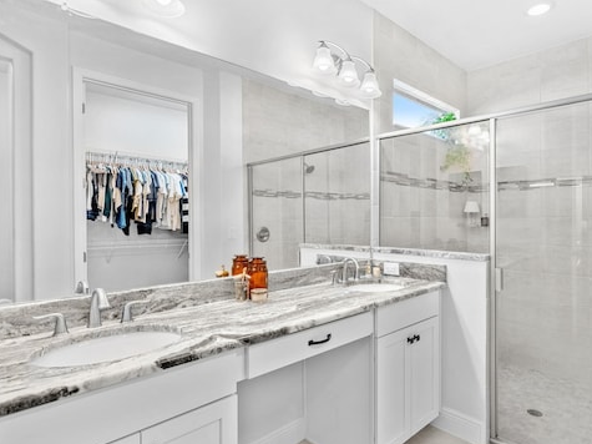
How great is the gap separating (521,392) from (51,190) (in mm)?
2354

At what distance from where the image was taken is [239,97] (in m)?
1.84

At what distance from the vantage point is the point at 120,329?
1.32 metres

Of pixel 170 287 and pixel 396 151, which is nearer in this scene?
pixel 170 287

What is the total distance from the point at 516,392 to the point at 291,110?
6.36 feet

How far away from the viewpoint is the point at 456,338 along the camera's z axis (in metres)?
2.04

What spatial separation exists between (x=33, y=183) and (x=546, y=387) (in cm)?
251

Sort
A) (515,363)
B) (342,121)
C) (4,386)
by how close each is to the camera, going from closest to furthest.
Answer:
(4,386) < (515,363) < (342,121)

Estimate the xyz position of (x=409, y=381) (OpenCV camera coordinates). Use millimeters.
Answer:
(555, 774, 1826)

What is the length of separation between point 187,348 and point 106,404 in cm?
22

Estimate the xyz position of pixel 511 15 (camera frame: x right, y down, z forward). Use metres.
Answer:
(1.44, -1.38, 2.47)

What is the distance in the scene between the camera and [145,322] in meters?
1.42

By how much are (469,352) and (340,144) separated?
139 centimetres

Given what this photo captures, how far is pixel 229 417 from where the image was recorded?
118 centimetres

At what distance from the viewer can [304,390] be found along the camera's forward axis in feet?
6.68

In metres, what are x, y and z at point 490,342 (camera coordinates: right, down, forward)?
(1.03, 0.63, 1.94)

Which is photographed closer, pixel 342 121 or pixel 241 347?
pixel 241 347

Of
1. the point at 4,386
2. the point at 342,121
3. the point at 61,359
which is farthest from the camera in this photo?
the point at 342,121

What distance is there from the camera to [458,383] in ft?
6.65

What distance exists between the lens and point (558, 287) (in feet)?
6.34

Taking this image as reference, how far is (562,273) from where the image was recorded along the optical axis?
6.29 feet

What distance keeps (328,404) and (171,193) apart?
1.25 metres

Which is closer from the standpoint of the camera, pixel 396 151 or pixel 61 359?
pixel 61 359
